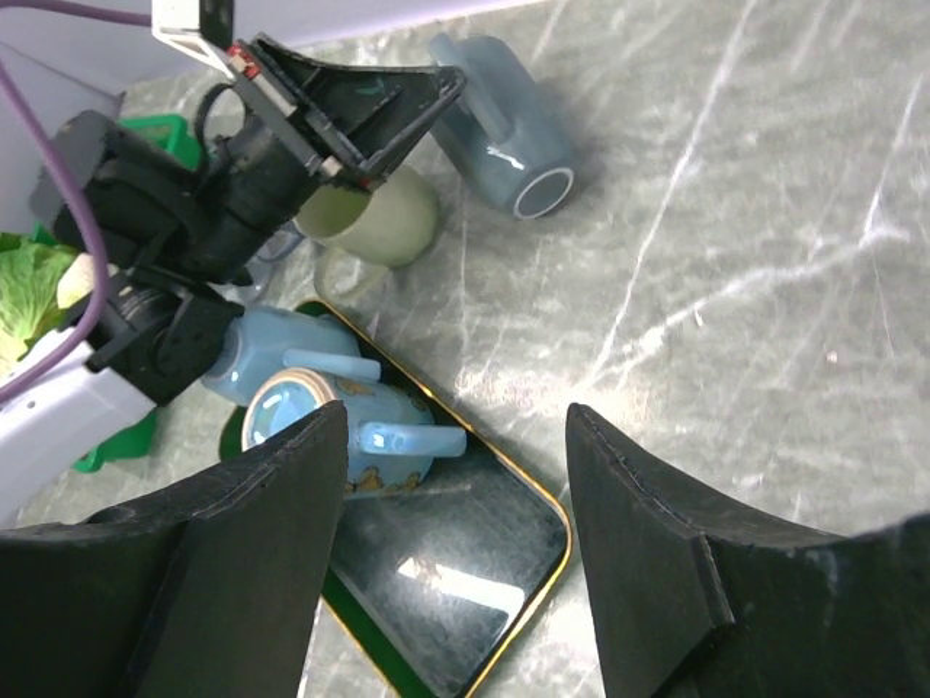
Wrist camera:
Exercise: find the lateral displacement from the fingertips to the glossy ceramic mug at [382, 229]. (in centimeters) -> left: 6.5 cm
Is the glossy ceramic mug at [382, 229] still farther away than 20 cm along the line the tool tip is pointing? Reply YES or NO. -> YES
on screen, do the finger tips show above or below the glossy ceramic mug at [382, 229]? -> below
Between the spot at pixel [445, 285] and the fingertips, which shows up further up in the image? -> the spot at pixel [445, 285]
